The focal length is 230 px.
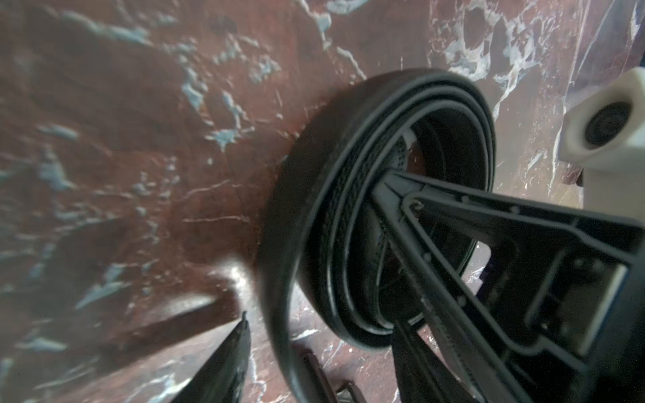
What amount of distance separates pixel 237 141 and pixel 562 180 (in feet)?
1.430

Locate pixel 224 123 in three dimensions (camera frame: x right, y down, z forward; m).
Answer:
(-0.035, -0.026, 0.080)

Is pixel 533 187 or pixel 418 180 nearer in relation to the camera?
pixel 418 180

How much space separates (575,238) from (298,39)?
11.0cm

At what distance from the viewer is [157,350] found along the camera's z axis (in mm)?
88

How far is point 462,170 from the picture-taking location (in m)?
0.133

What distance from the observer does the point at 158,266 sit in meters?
0.081

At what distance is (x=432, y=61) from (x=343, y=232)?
0.348 feet

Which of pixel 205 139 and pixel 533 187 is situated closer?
pixel 205 139

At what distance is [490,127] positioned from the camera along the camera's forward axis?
0.121m

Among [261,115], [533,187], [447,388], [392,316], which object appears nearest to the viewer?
[447,388]

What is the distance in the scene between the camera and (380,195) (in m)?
0.087

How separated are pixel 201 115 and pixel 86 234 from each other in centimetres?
4.8

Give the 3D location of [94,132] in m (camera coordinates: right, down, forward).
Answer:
(-0.064, -0.018, 0.064)

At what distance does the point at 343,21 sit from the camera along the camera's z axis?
0.305ft

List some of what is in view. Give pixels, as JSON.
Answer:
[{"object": "belt coil", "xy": [279, 251]}]

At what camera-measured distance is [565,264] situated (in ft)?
0.231

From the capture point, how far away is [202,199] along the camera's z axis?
3.25 inches
